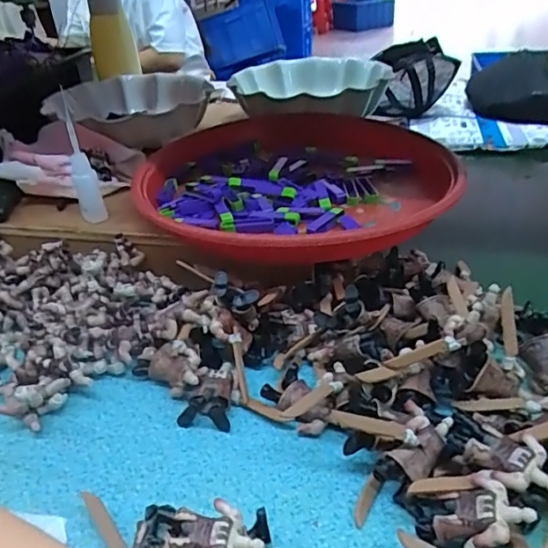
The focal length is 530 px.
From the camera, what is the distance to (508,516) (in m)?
0.276

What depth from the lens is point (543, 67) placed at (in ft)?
2.985

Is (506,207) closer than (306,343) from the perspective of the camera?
No

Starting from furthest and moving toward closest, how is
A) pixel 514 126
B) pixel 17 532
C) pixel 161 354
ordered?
1. pixel 514 126
2. pixel 161 354
3. pixel 17 532

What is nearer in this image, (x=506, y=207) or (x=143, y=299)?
(x=143, y=299)

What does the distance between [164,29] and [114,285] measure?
1.253m

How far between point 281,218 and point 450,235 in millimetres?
523

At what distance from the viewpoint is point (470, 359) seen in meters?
0.358

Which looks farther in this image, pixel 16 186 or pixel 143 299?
pixel 16 186

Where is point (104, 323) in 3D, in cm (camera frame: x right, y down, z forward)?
(-13.8, 4.1, 43.4)

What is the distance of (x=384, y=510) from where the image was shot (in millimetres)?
319

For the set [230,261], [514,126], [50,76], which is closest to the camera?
[230,261]

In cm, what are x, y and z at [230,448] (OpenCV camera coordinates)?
(-3.0, 11.9, 36.6)

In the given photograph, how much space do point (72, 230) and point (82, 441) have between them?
0.751 ft

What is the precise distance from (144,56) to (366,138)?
119.1 centimetres

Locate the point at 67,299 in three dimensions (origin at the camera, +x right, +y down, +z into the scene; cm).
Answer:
(-17.5, 2.1, 45.1)

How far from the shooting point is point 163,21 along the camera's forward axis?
1551 mm

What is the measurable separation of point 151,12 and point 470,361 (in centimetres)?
160.7

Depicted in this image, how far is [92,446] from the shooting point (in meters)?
0.376

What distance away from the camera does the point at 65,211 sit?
1.839ft

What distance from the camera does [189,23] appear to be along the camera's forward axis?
62.45 inches

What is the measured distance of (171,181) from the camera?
1.918ft

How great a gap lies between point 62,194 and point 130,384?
24.5cm
